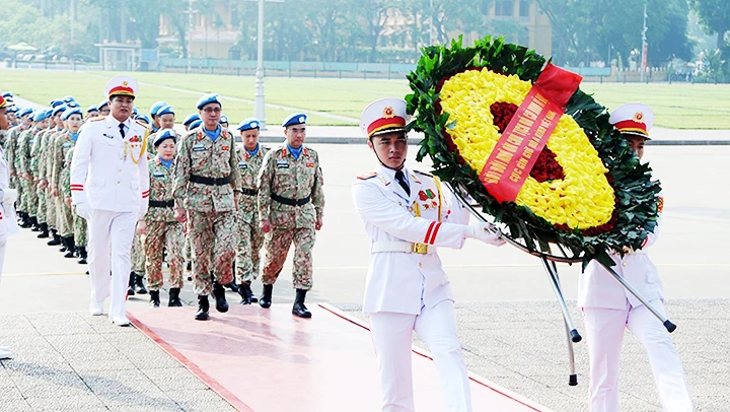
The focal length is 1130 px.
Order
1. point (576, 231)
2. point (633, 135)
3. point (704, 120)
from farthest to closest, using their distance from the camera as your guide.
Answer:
point (704, 120) → point (633, 135) → point (576, 231)

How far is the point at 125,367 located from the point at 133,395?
2.34 ft

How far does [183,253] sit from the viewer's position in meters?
10.2

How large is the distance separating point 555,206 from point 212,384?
9.45 ft

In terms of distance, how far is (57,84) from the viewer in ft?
207

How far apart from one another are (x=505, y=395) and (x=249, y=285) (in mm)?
3780

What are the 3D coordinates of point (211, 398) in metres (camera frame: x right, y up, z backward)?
(-0.93, -1.16, -6.83)

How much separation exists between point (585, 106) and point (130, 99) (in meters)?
4.67

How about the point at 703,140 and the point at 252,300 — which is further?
the point at 703,140

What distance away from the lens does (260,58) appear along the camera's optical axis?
106ft

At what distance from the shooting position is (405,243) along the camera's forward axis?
5.61m

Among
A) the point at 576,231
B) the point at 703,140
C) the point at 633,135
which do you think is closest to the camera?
the point at 576,231

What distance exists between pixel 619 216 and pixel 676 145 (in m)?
28.2

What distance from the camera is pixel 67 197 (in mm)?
11492

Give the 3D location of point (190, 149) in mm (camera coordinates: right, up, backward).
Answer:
(-1436, 462, -9289)

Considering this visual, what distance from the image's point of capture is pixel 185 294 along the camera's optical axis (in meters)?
10.6

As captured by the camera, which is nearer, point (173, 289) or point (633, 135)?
point (633, 135)

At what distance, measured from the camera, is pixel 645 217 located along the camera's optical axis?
5391 millimetres

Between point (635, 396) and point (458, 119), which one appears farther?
point (635, 396)

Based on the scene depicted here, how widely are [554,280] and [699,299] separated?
5.77 m

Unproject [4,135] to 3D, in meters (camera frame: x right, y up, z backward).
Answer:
(-5.07, 0.99, -15.91)

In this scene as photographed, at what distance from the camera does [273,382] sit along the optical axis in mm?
7348

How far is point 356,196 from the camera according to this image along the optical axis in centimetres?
567
